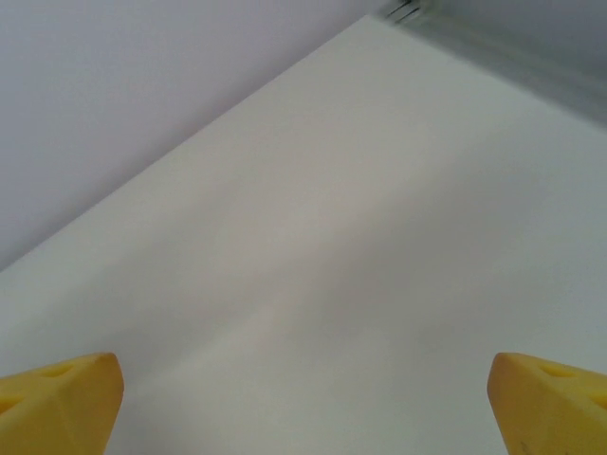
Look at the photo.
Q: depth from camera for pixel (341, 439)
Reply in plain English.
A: The depth is 23.2 cm.
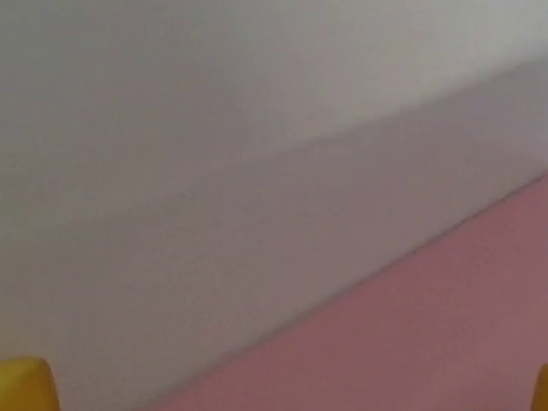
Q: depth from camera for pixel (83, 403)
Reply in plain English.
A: The depth is 11.7 cm.
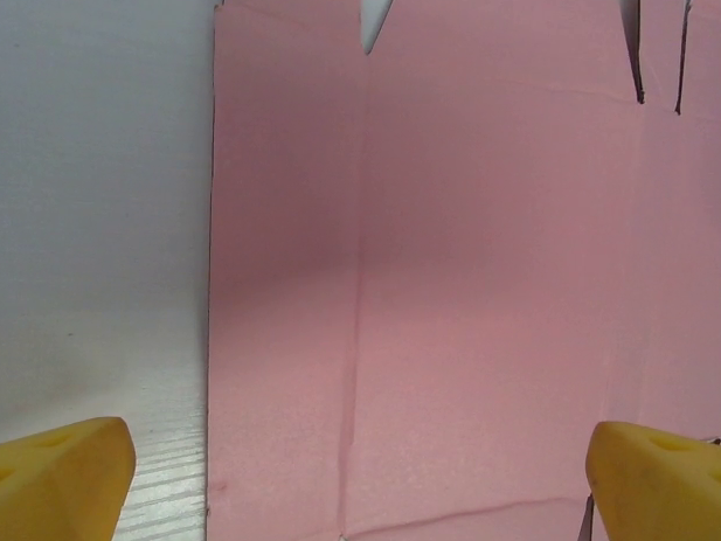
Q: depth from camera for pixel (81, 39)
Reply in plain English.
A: The depth is 9.8 cm.
